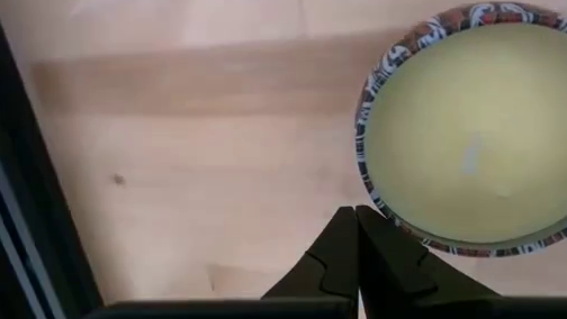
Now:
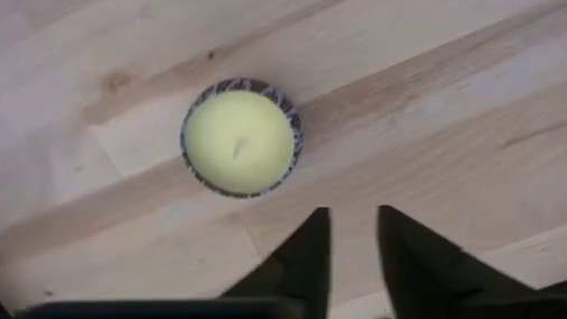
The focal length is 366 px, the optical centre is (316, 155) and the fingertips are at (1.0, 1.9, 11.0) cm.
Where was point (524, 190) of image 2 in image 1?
out of view
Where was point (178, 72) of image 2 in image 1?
out of view
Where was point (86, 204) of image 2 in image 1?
[221, 63]
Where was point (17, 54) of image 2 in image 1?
out of view
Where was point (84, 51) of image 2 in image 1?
out of view
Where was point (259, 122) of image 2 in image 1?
out of view
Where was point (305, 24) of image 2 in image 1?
out of view
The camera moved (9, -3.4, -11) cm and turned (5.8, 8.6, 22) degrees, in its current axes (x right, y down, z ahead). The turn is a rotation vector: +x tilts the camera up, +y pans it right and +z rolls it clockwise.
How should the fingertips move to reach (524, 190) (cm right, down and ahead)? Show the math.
In image 1: out of view, so can't triangulate
Depth by eye: about 23.0 cm
Right of the camera = (x - centre x) * depth / focal length = (524 - 316) * 23.0 / 366 = 13.1 cm
Down from the camera = (y - centre y) * depth / focal length = (190 - 155) * 23.0 / 366 = 2.2 cm
From the fingertips = (right, down, depth) - fingertips = (13.1, 2.2, 23.0) - (1.0, 1.9, 11.0) = (12.1, 0.3, 12.0) cm
Would the fingertips close on that exact spot? no
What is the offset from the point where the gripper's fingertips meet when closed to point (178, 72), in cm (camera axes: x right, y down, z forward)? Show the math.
In image 1: out of view, so can't triangulate
Depth by eye: about 20.8 cm
Right of the camera = (x - centre x) * depth / focal length = (178 - 316) * 20.8 / 366 = -7.8 cm
Down from the camera = (y - centre y) * depth / focal length = (72 - 155) * 20.8 / 366 = -4.7 cm
From the fingertips = (right, down, depth) - fingertips = (-7.8, -4.7, 20.8) - (1.0, 1.9, 11.0) = (-8.8, -6.6, 9.8) cm
Would the fingertips close on that exact spot? no
